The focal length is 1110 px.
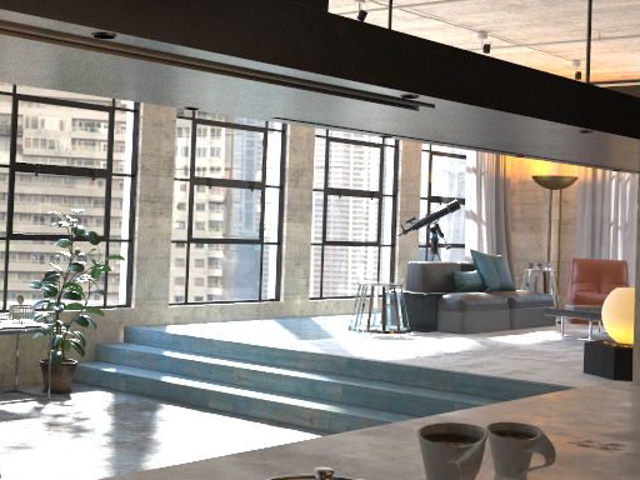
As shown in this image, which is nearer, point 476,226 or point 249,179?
point 249,179

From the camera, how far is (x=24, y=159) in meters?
9.50

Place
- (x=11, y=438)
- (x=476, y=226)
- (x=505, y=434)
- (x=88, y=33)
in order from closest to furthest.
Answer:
(x=88, y=33)
(x=505, y=434)
(x=11, y=438)
(x=476, y=226)

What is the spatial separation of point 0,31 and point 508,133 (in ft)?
4.66

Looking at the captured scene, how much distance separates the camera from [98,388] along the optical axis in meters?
9.53

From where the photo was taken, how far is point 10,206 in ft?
30.9

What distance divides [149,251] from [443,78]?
9040 mm

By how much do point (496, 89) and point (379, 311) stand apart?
11.9 metres

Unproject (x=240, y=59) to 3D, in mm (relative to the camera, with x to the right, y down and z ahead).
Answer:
(-104, -236, 1438)

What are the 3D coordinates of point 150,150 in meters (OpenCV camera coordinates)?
(-1.64, -0.86, 10.61)

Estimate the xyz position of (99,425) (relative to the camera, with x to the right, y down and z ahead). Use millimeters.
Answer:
(-1568, 1320, 7838)

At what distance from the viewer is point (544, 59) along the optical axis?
14011 millimetres

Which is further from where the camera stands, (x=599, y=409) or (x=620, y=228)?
(x=620, y=228)

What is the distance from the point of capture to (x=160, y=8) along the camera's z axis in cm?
131

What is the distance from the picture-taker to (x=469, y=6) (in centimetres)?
1083

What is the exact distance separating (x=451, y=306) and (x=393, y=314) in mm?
713

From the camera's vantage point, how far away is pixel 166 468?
2399 millimetres

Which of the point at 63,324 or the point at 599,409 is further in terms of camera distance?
the point at 63,324

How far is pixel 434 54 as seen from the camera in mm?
1797

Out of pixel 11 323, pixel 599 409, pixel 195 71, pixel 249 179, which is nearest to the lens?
pixel 195 71

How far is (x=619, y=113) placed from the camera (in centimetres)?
237

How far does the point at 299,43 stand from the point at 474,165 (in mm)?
13914

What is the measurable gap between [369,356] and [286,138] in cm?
407
